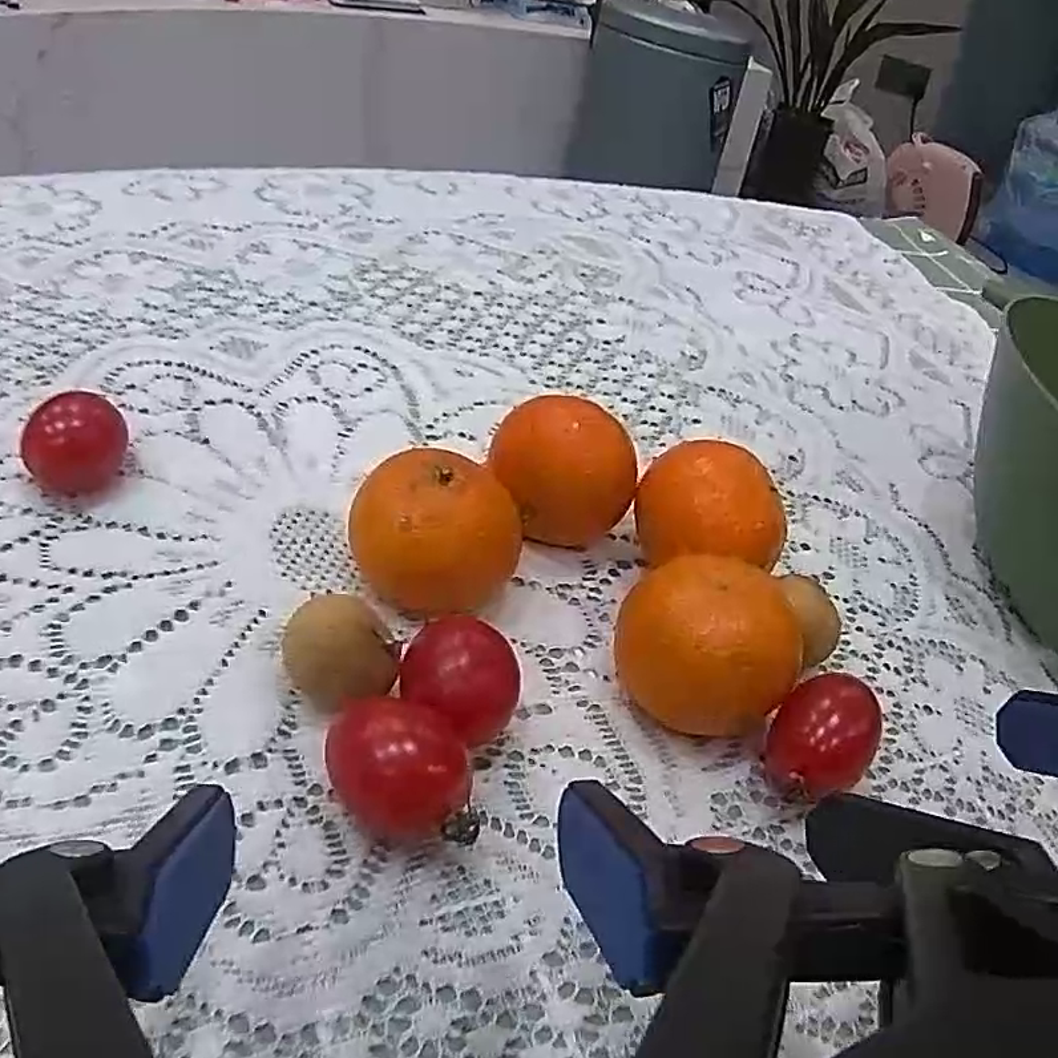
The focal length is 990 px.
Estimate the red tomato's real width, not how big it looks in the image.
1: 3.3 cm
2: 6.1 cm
1: 3.3 cm
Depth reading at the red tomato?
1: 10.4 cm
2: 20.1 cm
2: 20.1 cm
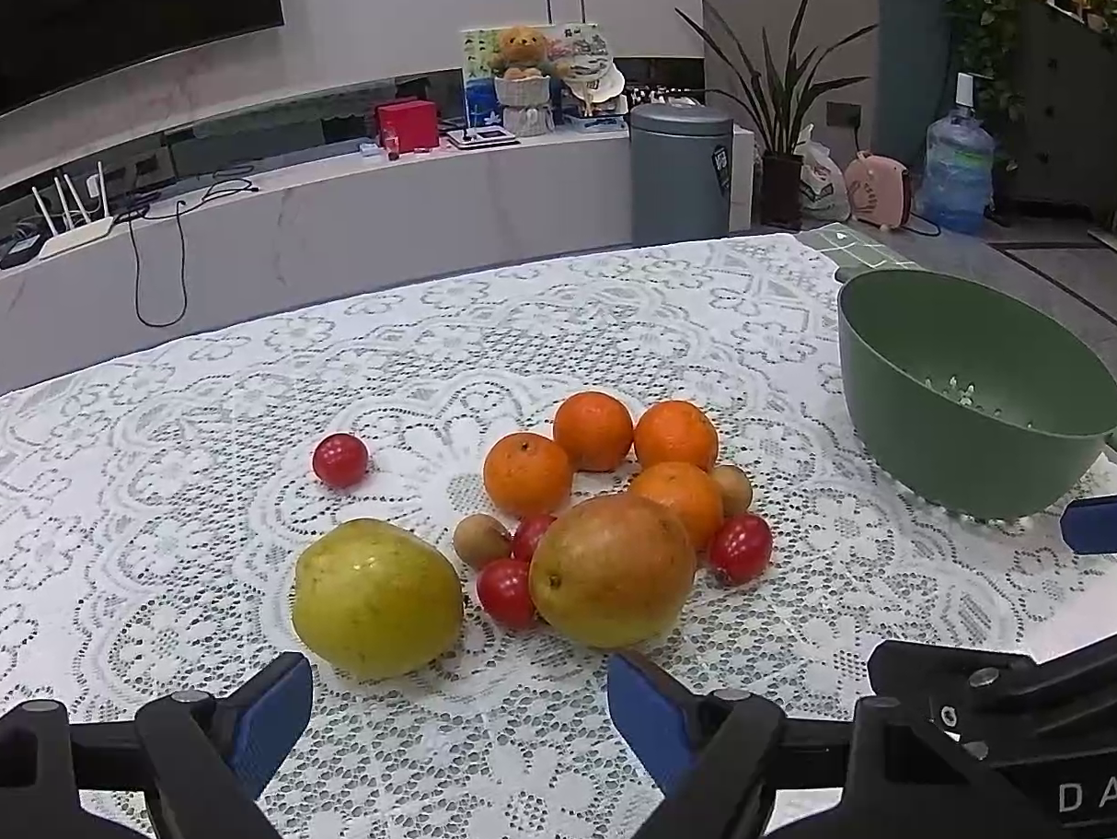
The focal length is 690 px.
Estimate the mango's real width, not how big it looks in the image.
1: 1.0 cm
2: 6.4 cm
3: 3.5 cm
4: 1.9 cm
2: 6.4 cm
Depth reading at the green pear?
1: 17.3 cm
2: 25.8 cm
2: 25.8 cm
